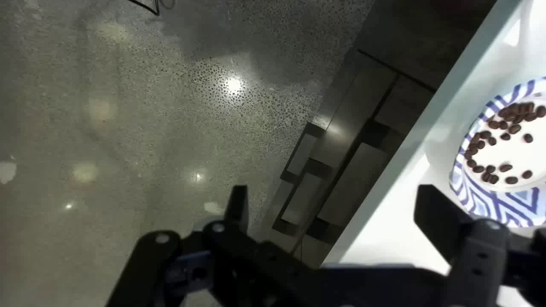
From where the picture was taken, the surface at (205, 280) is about 11.5 centimetres away.
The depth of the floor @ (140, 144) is 133.5 centimetres.
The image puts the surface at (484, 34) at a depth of 29.3 centimetres.
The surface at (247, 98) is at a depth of 121.4 centimetres.
